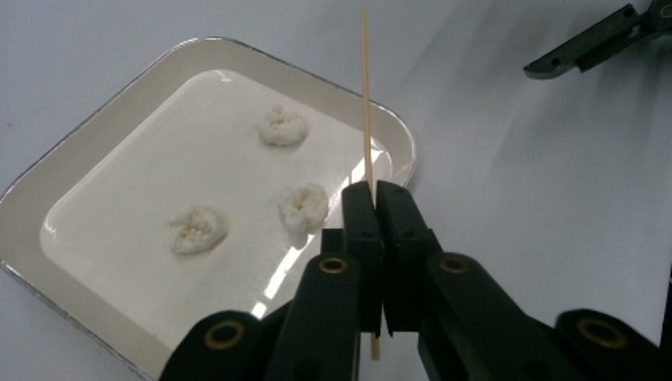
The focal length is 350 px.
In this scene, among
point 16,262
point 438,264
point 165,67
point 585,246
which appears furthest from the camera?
point 165,67

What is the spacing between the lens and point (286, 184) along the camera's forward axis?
17.2 centimetres

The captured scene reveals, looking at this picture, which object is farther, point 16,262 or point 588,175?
point 588,175

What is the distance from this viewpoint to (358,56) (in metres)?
0.219

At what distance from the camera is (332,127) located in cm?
18.9

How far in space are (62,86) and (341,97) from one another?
16.8 cm

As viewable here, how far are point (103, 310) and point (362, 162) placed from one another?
0.133 m

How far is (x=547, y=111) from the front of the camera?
0.199 m

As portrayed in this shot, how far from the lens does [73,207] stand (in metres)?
0.166

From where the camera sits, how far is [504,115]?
0.198 metres

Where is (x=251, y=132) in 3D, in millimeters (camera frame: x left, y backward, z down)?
(46, -187, -32)

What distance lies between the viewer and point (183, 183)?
0.565 feet

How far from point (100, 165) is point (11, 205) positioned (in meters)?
0.039

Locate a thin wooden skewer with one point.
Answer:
(365, 96)

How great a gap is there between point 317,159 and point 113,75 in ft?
0.459

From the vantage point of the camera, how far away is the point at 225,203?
0.167 metres

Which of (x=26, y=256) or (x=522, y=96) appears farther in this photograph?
(x=522, y=96)

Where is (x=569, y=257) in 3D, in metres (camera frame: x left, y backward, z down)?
(-0.109, -0.159, 0.031)
